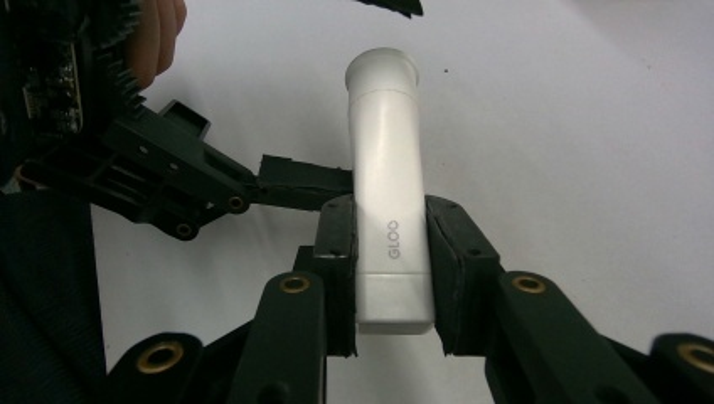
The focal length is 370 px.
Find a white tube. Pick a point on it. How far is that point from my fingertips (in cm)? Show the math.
Where the fingertips would meet: pixel (385, 223), depth: about 11.2 cm
White tube: pixel (394, 300), depth: about 7.9 cm
Forward = object depth - fingertip depth = 7.9 - 11.2 = -3.3 cm
Right of the fingertips: about -0.1 cm
Down from the fingertips: about 1.5 cm
Distance = sqrt(forward^2 + right^2 + down^2) = sqrt((-3.3)^2 + (-0.1)^2 + 1.5^2) = 3.6 cm
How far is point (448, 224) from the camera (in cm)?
8.0
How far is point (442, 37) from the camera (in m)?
0.24
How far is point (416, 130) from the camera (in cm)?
9.5
